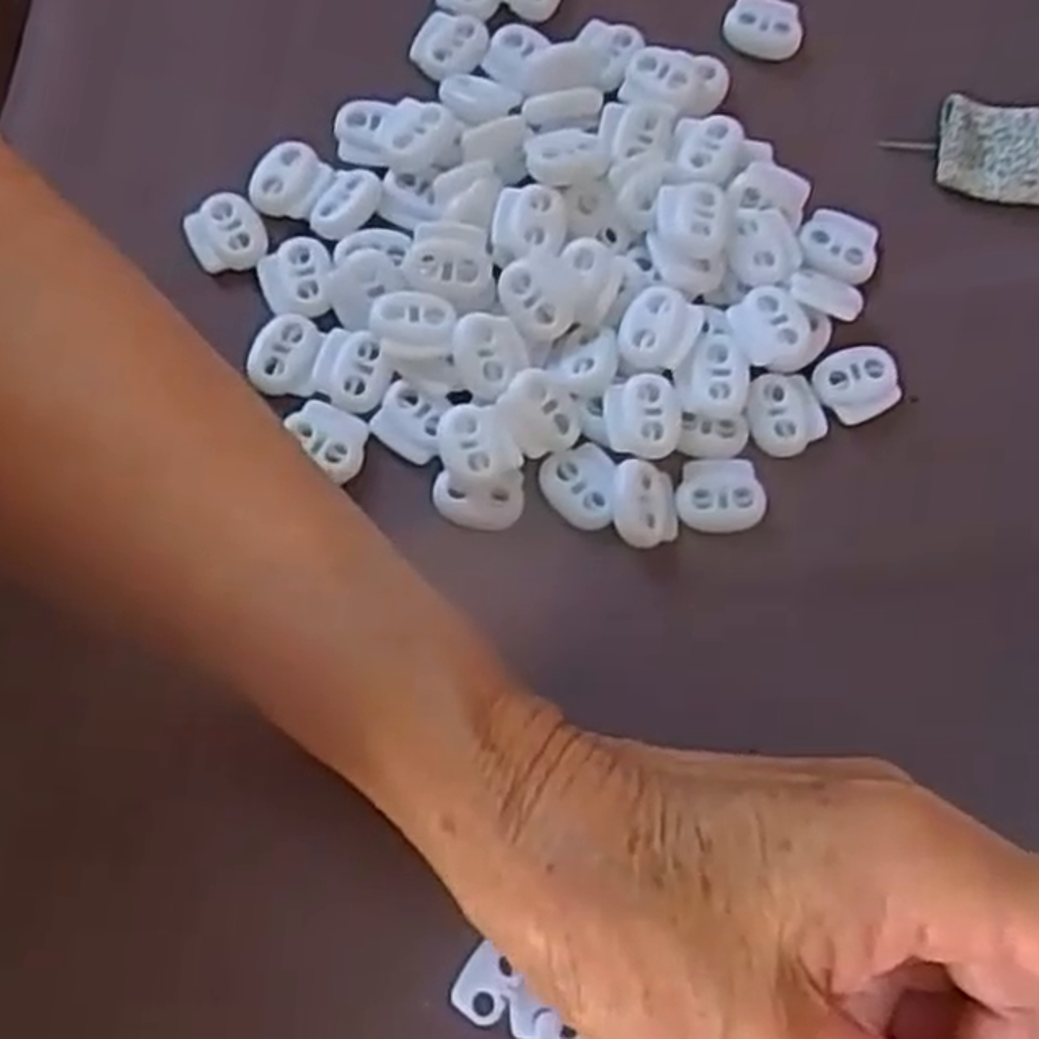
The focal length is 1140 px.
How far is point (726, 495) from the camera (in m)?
0.28
